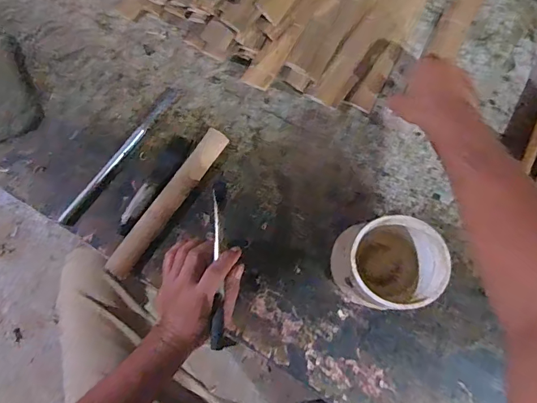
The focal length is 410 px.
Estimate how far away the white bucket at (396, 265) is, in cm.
47.5
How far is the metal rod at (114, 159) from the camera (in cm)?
58.7
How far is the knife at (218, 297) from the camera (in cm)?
48.4
